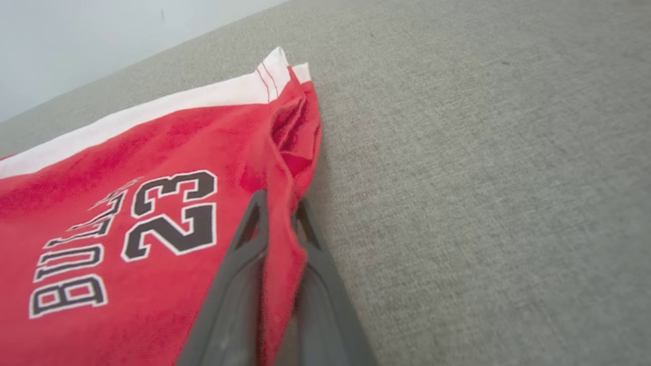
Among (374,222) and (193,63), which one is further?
(193,63)

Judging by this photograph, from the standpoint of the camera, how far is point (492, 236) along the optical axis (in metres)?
0.108

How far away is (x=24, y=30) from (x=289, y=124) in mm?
505

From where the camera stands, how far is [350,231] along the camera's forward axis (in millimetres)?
118

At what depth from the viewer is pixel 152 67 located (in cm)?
26.6

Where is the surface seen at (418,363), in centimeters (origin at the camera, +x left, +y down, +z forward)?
(-2.4, 4.7, 9.2)

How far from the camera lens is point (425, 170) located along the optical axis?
0.127 meters

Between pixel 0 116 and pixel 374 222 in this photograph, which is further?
pixel 0 116

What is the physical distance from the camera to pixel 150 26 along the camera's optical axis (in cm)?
42.8

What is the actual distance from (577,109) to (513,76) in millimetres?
29

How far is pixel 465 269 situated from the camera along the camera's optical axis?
10.3cm

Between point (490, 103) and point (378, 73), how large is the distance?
5.6cm

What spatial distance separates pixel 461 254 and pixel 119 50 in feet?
1.706

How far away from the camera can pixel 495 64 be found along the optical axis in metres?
0.157

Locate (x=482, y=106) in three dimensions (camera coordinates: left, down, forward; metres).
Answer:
(-0.064, -0.032, 0.142)

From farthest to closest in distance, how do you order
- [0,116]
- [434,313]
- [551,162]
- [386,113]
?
[0,116]
[386,113]
[551,162]
[434,313]

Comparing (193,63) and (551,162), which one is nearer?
(551,162)

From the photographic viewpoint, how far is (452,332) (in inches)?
3.72

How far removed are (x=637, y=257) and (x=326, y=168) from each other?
0.318 ft

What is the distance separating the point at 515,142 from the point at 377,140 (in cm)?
4.9

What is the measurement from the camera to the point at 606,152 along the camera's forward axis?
118 mm

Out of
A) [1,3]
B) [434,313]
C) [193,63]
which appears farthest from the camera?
[1,3]

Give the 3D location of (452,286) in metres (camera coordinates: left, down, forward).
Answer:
(-0.036, 0.030, 0.101)
